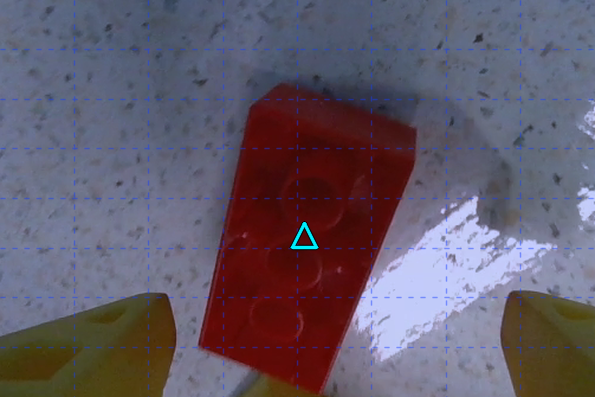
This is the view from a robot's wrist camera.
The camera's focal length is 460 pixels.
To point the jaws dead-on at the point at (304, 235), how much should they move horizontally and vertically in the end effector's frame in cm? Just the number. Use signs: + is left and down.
+0.7, -1.3
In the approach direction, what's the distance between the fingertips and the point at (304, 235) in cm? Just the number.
0.9
